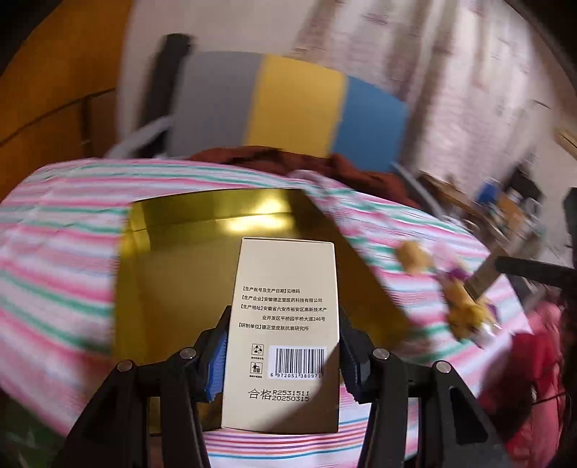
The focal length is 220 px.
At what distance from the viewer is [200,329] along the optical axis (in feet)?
0.672

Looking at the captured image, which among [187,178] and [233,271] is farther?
[187,178]

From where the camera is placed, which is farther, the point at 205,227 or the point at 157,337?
the point at 205,227

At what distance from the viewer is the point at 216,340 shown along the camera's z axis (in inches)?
3.29

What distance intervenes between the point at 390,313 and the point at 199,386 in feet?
0.738

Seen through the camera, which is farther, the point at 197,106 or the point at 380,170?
the point at 380,170

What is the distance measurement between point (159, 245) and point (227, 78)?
86.9 centimetres

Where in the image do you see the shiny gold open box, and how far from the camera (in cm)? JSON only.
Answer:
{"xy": [188, 259], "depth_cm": 26.4}

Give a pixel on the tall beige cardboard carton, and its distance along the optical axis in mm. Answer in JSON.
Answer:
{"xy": [285, 324], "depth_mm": 93}

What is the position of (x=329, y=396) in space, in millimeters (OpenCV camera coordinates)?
(19, 60, 75)

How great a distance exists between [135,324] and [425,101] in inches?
53.92

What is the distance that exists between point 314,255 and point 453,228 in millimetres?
746

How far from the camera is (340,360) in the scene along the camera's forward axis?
0.086 meters

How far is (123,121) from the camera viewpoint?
3.118 ft

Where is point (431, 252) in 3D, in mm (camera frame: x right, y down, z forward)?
(316, 4, 396)

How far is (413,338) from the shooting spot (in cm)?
25.1

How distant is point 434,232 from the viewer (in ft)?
1.695

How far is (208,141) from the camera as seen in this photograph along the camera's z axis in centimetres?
86.7

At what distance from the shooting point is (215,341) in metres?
0.083
